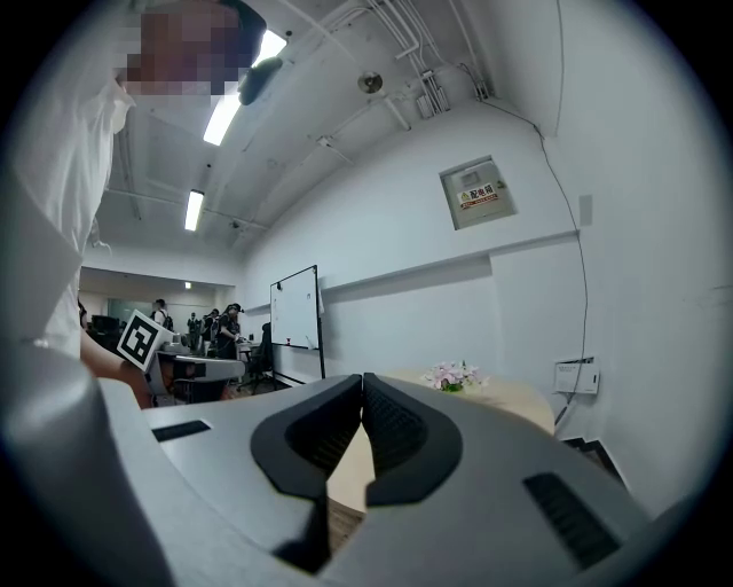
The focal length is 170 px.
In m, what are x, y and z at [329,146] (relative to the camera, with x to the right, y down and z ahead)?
(-0.371, -1.628, 1.564)

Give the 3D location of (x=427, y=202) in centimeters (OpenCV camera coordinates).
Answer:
(54.8, -75.6, 130.1)

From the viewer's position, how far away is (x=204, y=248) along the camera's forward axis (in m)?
3.384

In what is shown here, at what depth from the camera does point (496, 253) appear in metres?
1.005

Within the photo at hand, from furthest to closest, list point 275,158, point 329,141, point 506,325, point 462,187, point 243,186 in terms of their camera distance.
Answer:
point 243,186, point 275,158, point 329,141, point 462,187, point 506,325

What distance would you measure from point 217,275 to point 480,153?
5.425m

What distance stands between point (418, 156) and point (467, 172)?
1.725 ft

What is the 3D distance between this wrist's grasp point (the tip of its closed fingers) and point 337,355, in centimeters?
201.8

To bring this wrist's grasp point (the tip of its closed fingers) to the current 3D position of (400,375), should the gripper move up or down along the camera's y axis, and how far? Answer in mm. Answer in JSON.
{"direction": "down", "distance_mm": 450}

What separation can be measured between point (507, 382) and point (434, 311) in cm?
82.5

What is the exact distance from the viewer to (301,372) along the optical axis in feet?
7.828

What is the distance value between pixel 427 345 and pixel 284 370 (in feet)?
8.245

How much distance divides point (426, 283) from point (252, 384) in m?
3.222

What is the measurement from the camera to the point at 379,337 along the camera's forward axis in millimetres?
1648

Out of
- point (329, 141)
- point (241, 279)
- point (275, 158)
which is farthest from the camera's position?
point (241, 279)

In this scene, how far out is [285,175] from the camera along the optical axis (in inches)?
80.78

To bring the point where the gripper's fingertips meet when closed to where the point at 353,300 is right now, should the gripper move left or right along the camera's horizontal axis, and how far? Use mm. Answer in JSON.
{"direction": "left", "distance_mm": 96}

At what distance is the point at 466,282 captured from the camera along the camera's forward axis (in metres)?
1.212

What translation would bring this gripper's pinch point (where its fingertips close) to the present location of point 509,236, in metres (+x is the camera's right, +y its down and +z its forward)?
(0.981, -0.422, 0.807)

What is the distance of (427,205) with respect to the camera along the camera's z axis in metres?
1.298

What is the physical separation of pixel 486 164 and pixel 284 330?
283.1 cm

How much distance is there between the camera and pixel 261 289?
3.205m

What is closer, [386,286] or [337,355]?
[386,286]

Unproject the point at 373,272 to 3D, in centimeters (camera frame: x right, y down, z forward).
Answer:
(10.4, -18.4, 157.6)

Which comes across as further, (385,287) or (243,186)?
(243,186)

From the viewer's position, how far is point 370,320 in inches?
68.21

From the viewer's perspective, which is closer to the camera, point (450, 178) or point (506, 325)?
point (506, 325)
